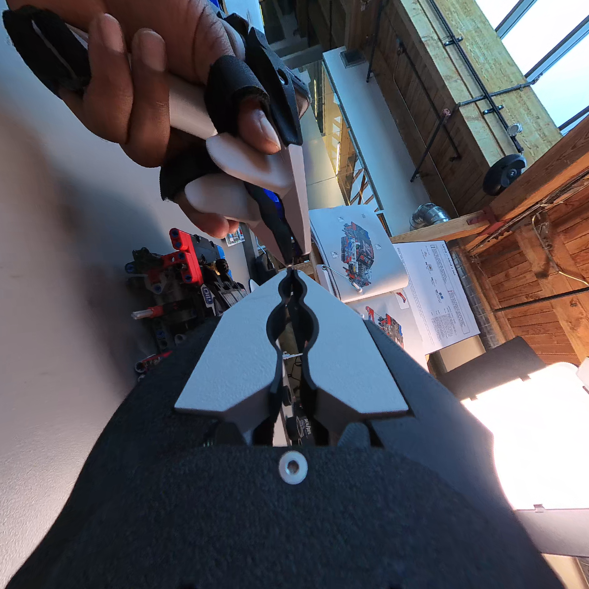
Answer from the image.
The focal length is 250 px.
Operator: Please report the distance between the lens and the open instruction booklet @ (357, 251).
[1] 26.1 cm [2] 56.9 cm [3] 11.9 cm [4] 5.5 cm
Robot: 2
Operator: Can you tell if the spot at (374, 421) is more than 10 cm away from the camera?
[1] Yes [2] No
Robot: 2
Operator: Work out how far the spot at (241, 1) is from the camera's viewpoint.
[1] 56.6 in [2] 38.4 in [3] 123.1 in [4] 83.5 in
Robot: 3
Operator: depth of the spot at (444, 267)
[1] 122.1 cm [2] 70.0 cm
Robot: 2
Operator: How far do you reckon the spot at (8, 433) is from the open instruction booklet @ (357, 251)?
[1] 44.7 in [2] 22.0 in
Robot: 2
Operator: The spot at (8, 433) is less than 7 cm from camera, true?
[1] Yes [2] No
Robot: 2
